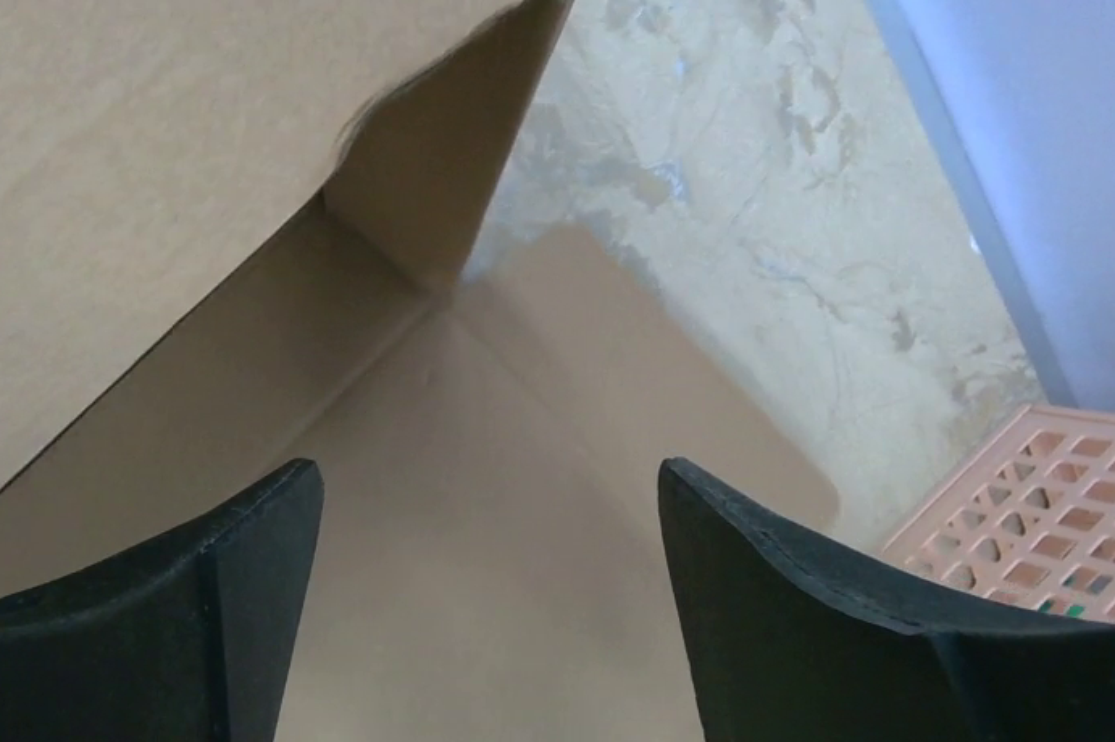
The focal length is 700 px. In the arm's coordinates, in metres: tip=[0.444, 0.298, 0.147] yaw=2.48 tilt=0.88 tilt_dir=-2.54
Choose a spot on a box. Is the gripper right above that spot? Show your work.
Box: pixel (137, 133)
Where the gripper would land: (375, 415)
Error right in the picture ≈ -0.080 m
Error up in the picture ≈ 0.098 m
Picture right, in the arm's axes = (cos(yaw), sin(yaw)) = (cos(2.48), sin(2.48)) = (-0.789, 0.614)
Picture up, in the arm's axes = (-sin(yaw), cos(yaw)) = (-0.614, -0.789)
Move = error right × picture right + error up × picture up = -0.080 × (-0.789, 0.614) + 0.098 × (-0.614, -0.789) = (0.003, -0.126) m
Goal = tip + move = (0.444, 0.298) + (0.003, -0.126) = (0.447, 0.172) m
Length of the move = √(0.003² + (-0.126)²) = 0.126 m
Lined up (within 0.02 m)? 0.126 ≥ 0.02, so no
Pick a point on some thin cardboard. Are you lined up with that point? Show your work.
Thin cardboard: pixel (489, 404)
Where the gripper would land: (375, 415)
Error right in the picture ≈ 0.047 m
Error up in the picture ≈ 0.003 m
Picture right, in the arm's axes = (cos(yaw), sin(yaw)) = (cos(2.48), sin(2.48)) = (-0.789, 0.614)
Picture up, in the arm's axes = (-sin(yaw), cos(yaw)) = (-0.614, -0.789)
Move = error right × picture right + error up × picture up = 0.047 × (-0.789, 0.614) + 0.003 × (-0.614, -0.789) = (-0.039, 0.026) m
Goal = tip + move = (0.444, 0.298) + (-0.039, 0.026) = (0.405, 0.324) m
Length of the move = √((-0.039)² + 0.026²) = 0.047 m
Lined up (within 0.02 m)? 0.047 ≥ 0.02, so no
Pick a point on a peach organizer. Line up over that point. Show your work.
Peach organizer: pixel (1036, 531)
Where the gripper would land: (375, 415)
Error right in the picture ≈ 0.305 m
Error up in the picture ≈ -0.061 m
Picture right, in the arm's axes = (cos(yaw), sin(yaw)) = (cos(2.48), sin(2.48)) = (-0.789, 0.614)
Picture up, in the arm's axes = (-sin(yaw), cos(yaw)) = (-0.614, -0.789)
Move = error right × picture right + error up × picture up = 0.305 × (-0.789, 0.614) + (-0.061) × (-0.614, -0.789) = (-0.203, 0.235) m
Goal = tip + move = (0.444, 0.298) + (-0.203, 0.235) = (0.241, 0.533) m
Length of the move = √((-0.203)² + 0.235²) = 0.311 m
Lined up already (within 0.02 m)? 0.311 ≥ 0.02, so no
